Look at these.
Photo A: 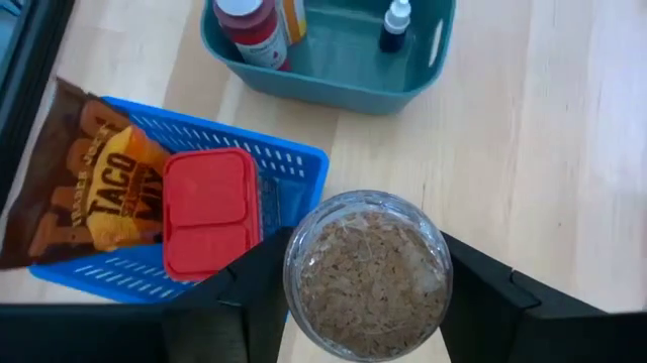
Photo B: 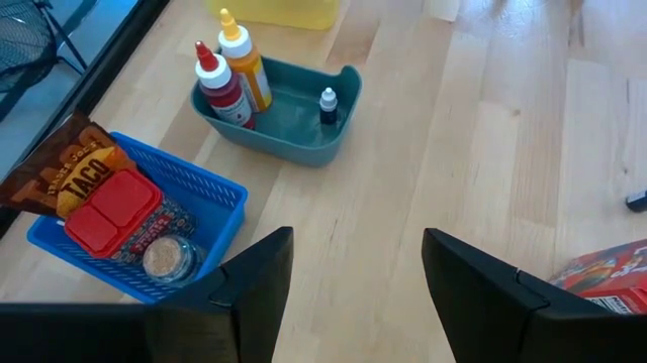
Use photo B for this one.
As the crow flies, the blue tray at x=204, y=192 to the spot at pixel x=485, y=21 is 16.1 inches.
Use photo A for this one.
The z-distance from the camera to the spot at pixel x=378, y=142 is 10.0 inches.
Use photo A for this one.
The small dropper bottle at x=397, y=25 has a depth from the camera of 9.1 inches.
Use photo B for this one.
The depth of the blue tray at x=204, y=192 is 12.6 inches.
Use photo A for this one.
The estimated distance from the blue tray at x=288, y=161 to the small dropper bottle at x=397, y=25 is 4.9 inches.
